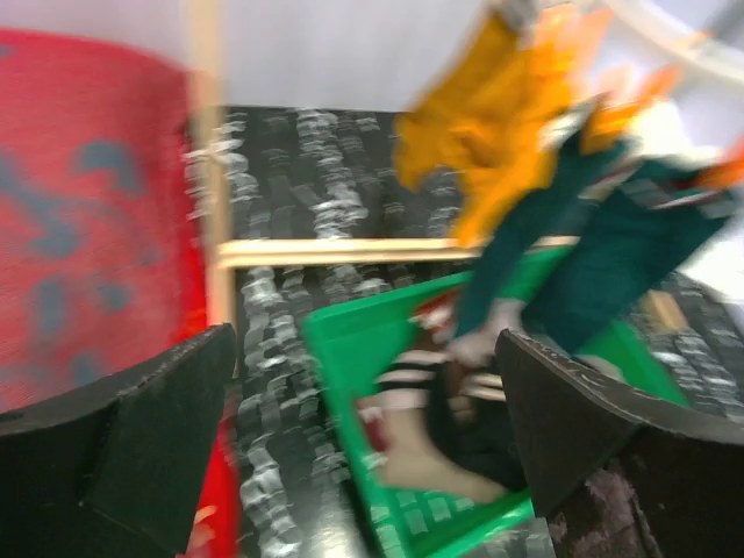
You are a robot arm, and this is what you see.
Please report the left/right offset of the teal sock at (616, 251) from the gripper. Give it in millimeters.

Best guess: 182 mm to the right.

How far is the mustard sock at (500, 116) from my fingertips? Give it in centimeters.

25.7 cm away.

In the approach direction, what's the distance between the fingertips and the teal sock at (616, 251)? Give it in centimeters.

Approx. 15.4 cm.

